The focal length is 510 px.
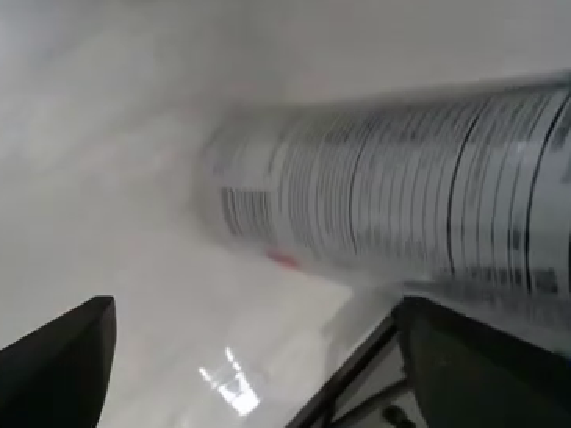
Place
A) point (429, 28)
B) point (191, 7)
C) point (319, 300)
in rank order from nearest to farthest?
point (191, 7), point (319, 300), point (429, 28)

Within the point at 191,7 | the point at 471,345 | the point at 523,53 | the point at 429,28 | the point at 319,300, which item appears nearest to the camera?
the point at 471,345

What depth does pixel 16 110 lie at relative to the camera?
0.475 feet

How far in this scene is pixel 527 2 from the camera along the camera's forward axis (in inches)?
12.26

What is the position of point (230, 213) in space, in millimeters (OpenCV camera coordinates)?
(-19, 0, 174)

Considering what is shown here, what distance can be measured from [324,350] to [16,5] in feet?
0.616

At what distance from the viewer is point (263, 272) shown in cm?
21.2

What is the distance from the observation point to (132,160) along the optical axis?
0.559 feet

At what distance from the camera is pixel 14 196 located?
14.7cm

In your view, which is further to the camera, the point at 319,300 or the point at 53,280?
the point at 319,300

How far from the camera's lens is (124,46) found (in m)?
0.165

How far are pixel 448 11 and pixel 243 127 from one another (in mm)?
146

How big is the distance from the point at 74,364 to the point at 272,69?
155 millimetres

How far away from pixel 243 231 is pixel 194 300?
1.55 inches

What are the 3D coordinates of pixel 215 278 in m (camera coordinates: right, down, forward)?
(-0.028, 0.026, 0.198)

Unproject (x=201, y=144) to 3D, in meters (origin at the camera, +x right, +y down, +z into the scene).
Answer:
(-0.032, -0.026, 0.187)

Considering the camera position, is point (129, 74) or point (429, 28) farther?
point (429, 28)

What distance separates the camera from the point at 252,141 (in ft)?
0.551

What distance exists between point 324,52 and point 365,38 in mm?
26

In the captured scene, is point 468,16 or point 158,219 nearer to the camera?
point 158,219

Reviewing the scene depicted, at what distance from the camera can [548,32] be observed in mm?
328

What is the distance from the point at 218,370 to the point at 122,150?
0.097 metres

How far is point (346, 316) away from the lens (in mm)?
247
